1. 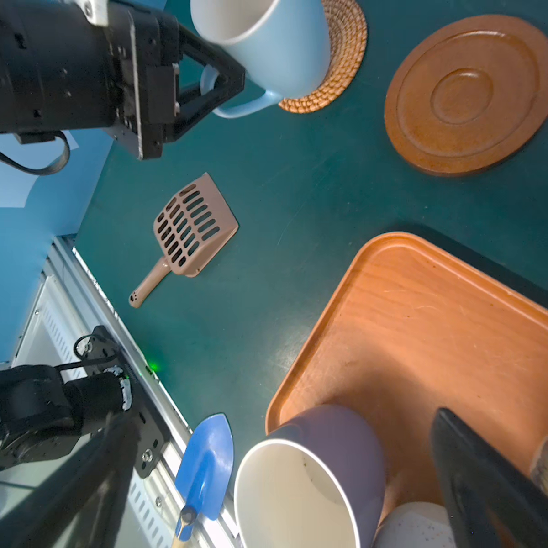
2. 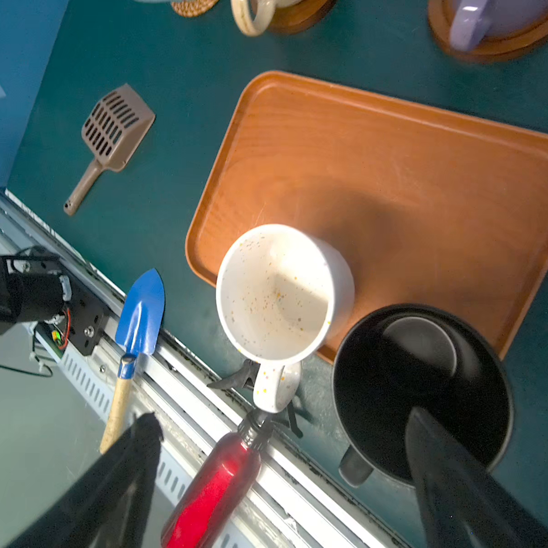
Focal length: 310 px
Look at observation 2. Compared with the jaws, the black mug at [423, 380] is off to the right.
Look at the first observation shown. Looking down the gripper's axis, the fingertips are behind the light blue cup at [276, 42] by 7 inches.
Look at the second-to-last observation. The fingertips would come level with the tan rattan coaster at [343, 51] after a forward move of 11 inches.
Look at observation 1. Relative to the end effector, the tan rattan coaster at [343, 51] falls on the right.
